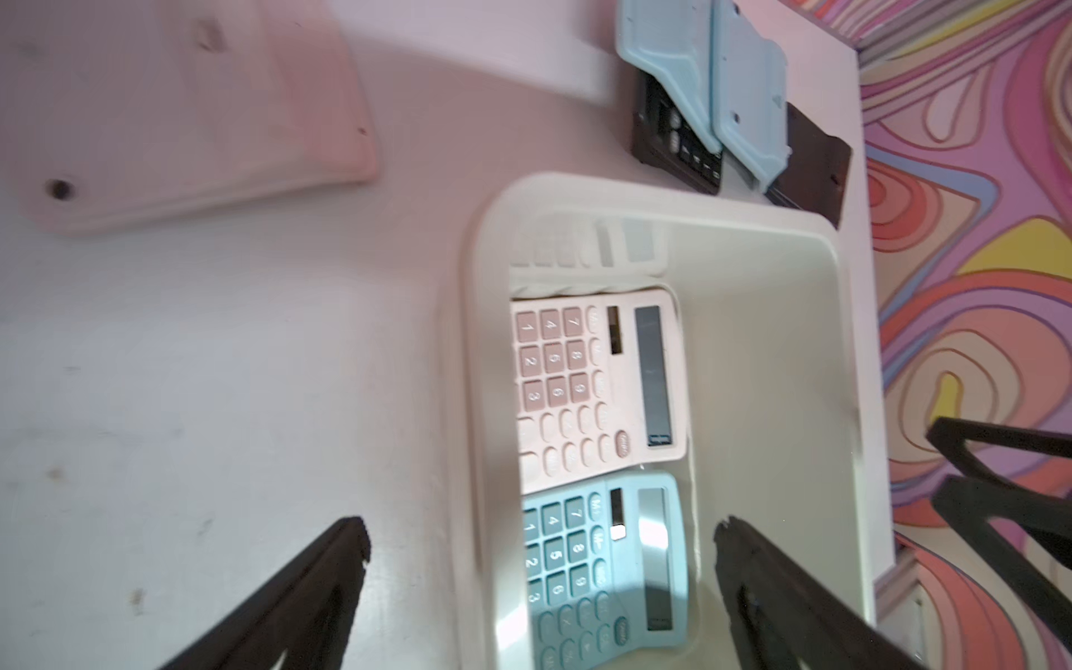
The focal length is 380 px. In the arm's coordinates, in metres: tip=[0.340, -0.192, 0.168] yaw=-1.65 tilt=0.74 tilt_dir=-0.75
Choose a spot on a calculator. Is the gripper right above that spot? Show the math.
Calculator: pixel (601, 392)
Going straight down, the gripper lands at: (414, 439)
Gap right in the image ~ 0.116 m
Gap up in the image ~ 0.024 m
Image right, in the arm's axes = (cos(yaw), sin(yaw)) = (cos(-1.65), sin(-1.65)) = (-0.079, -0.997)
Image up, in the arm's axes = (-sin(yaw), cos(yaw)) = (0.997, -0.079)
Move = gap right * image right + gap up * image up = 0.116 * (-0.079, -0.997) + 0.024 * (0.997, -0.079) = (0.015, -0.118) m
New position = tip + move = (0.340, -0.192) + (0.015, -0.118) = (0.355, -0.310) m
Distance to move = sqrt(0.015**2 + (-0.118)**2) = 0.119 m
Lined up (within 0.02 m)? 0.119 >= 0.02, so no
